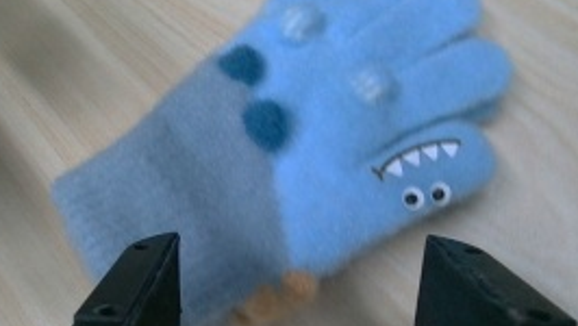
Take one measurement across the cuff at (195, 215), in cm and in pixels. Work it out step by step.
Physical size ≈ 5.5 cm
Opposite edges: (130, 133), (253, 288)
Apparent size = sqrt((253 - 130)^2 + (288 - 133)^2) = 198 px
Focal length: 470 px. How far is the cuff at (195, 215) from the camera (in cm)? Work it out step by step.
Distance = focal length * physical size / apparent size = 470 * 5.5 / 198 = 13.1 cm
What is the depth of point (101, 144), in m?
0.166
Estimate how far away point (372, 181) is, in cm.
12.6
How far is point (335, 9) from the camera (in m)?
0.142
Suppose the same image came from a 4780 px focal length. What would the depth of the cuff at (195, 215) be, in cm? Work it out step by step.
Distance = focal length * physical size / apparent size = 4780 * 5.5 / 198 = 132.8 cm
